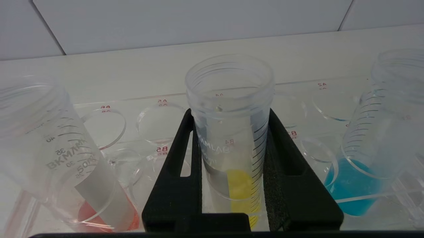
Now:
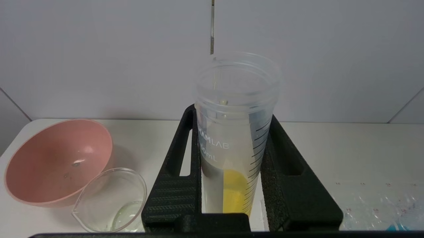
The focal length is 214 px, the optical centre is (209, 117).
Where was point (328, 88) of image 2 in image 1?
out of view
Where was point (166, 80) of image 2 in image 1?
out of view
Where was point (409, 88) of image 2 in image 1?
out of view
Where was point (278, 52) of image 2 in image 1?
out of view
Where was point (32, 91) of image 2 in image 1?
out of view
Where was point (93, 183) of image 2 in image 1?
out of view
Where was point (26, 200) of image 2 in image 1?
out of view
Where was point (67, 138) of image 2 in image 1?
out of view
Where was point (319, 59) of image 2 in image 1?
out of view
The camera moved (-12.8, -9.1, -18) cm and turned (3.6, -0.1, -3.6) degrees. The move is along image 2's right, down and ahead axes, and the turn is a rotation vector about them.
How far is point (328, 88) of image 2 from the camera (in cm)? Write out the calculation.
Same point in image 1: out of view, so can't triangulate
Estimated depth ≈ 40.1 cm
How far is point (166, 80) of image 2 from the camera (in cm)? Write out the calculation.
Same point in image 1: out of view, so can't triangulate
Estimated depth ≈ 39.0 cm
